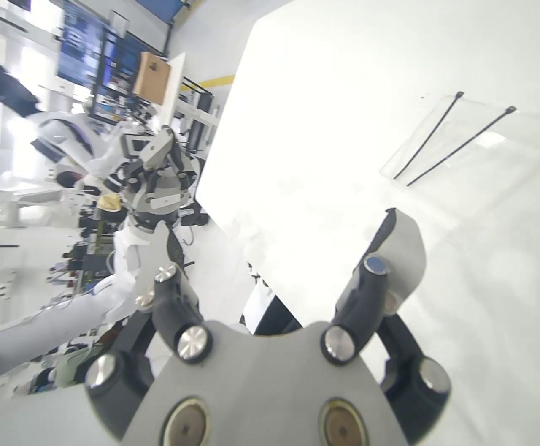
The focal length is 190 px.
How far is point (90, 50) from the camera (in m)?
3.190
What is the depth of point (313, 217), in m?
0.326
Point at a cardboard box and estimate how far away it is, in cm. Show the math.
Position in the image: (152, 76)
Edges: (147, 100), (156, 56)
Apparent size = sqrt((156 - 147)**2 + (100 - 56)**2) = 45 px
Actual size ~ 31.4 cm
Depth = focal length * actual size / apparent size = 190 * 31.4 / 45 = 132.6 cm
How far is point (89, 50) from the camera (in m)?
3.185
